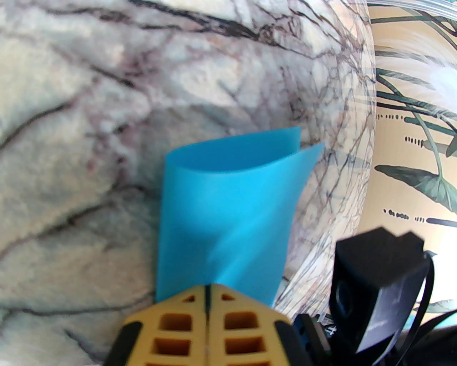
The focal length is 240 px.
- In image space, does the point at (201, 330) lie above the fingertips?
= no
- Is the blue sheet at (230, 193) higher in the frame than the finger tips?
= yes
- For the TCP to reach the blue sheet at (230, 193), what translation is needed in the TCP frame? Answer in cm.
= 1.4 right, 3.8 up, 1.1 forward
